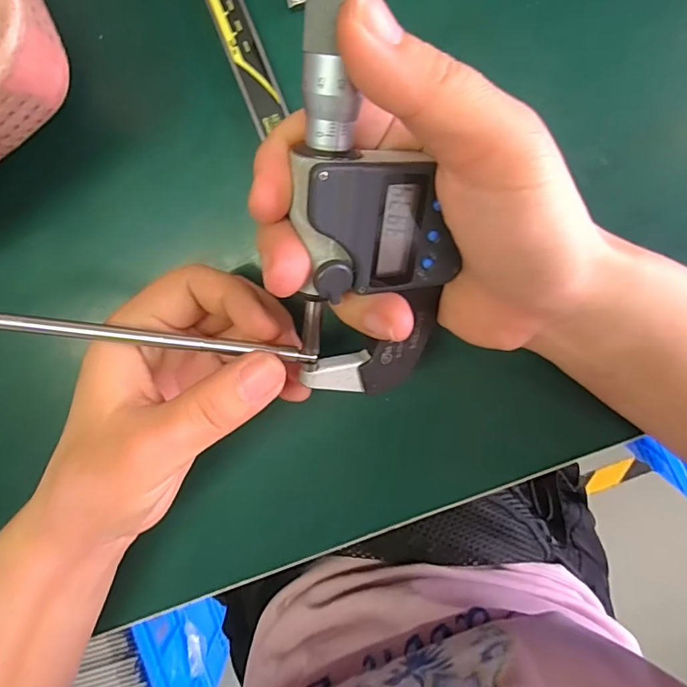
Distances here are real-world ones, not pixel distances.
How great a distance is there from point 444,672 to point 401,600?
0.210 feet

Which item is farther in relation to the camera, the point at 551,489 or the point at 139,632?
the point at 139,632

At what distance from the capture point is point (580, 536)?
395 mm

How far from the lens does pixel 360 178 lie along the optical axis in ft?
0.402

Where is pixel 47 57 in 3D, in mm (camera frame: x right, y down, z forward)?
(-124, -120, 178)

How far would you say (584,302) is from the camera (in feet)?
0.464

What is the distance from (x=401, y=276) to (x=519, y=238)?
0.039 m

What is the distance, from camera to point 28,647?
0.200 metres

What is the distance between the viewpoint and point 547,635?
0.798 ft

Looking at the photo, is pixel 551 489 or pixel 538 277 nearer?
pixel 538 277

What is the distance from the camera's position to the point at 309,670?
0.957 ft

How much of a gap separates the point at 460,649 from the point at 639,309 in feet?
0.611

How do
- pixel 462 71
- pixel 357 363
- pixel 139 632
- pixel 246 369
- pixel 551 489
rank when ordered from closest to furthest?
pixel 462 71 → pixel 246 369 → pixel 357 363 → pixel 551 489 → pixel 139 632

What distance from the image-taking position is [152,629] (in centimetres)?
77.3

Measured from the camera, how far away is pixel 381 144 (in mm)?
140

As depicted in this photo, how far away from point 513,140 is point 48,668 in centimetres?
26.5

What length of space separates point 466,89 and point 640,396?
12.5 cm

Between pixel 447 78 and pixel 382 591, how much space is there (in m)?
0.291

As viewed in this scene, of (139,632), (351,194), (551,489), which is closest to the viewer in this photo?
(351,194)

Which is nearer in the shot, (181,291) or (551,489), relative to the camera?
(181,291)

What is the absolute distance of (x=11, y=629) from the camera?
19.2 cm

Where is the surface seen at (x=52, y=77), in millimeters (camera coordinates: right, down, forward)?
(-125, -116, 185)

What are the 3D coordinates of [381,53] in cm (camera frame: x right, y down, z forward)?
(0.9, -6.6, 9.7)
